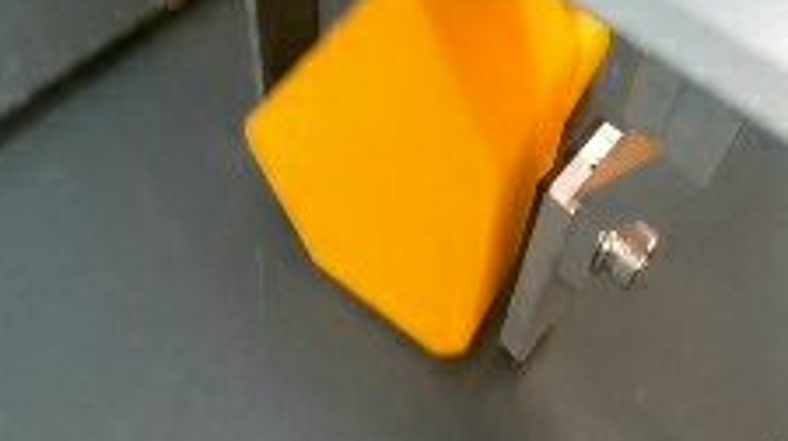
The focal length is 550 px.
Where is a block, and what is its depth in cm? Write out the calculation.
Position in the image: (411, 141)
Edge pixels: (317, 50), (531, 197)
Size in the image = sqrt((531 - 317)^2 + (197 - 50)^2) = 260 px
True size: about 5.0 cm
Depth = focal length * true size / size in the image = 550 * 5.0 / 260 = 10.6 cm
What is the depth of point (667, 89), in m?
0.088
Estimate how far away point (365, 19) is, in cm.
9.6
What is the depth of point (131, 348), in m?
0.141
